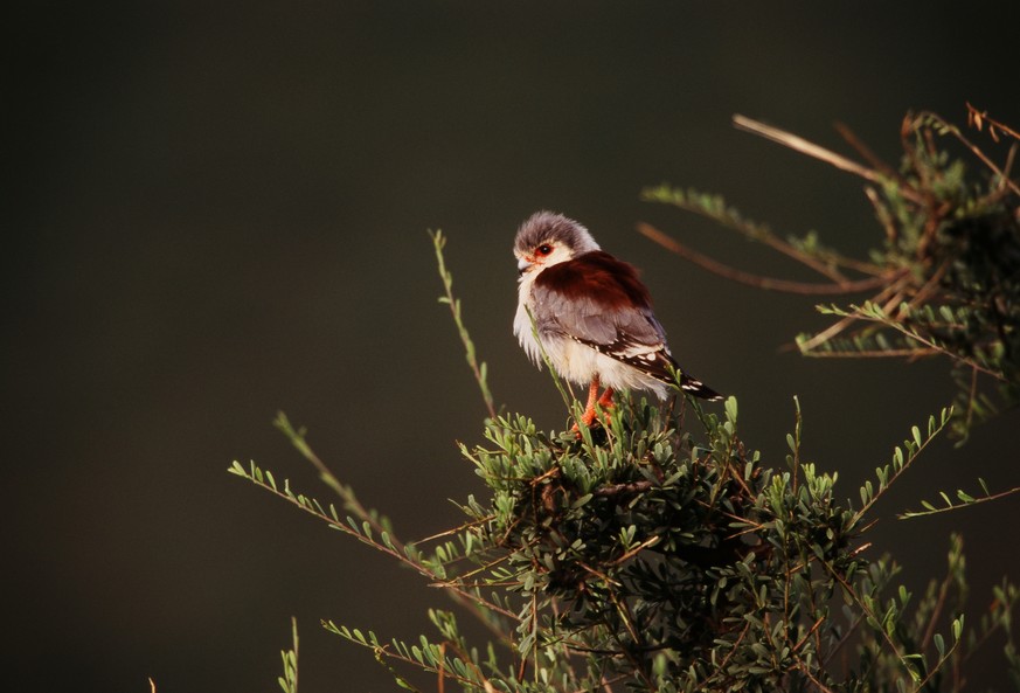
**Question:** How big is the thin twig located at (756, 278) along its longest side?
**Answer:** 16.5 cm.

